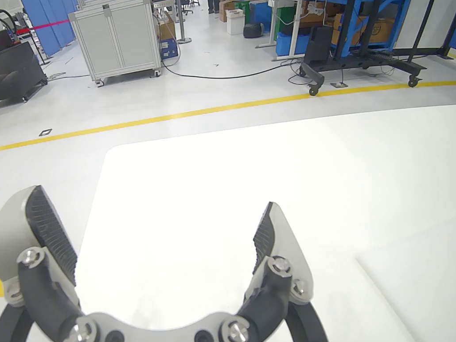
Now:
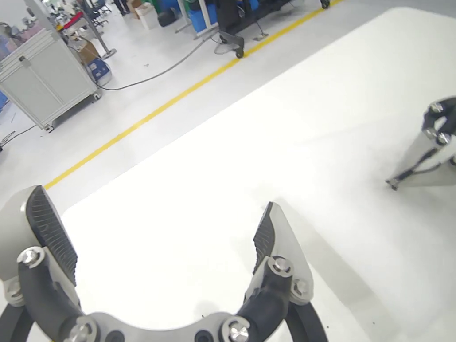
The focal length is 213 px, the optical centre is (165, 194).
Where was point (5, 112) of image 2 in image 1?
[63, 53]
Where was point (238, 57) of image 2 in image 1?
[310, 93]
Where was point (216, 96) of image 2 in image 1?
[275, 119]
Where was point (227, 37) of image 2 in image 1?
[307, 70]
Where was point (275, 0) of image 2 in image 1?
[368, 58]
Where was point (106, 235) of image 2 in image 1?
[157, 185]
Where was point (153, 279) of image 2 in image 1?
[205, 250]
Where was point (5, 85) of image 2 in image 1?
[78, 24]
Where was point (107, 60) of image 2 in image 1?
[179, 45]
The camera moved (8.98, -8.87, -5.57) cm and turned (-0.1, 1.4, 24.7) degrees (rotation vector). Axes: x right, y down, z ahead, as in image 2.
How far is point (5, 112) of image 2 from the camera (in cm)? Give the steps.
Match in image 1: (63, 53)
Lens distortion: too large to triangulate
Depth by eye ≈ 525.6 cm
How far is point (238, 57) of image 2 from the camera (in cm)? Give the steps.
Match in image 1: (310, 93)
Lens distortion: too large to triangulate
Depth by eye ≈ 191.4 cm
